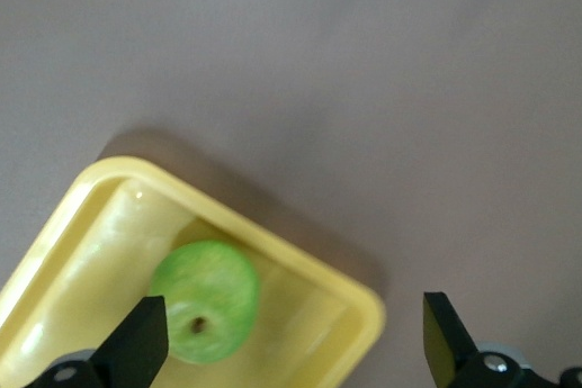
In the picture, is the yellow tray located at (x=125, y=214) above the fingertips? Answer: yes
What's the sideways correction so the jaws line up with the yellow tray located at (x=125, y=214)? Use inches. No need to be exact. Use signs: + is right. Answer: -5
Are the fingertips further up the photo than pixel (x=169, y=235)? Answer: no
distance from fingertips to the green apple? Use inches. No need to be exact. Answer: 5
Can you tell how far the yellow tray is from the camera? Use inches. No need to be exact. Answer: 13
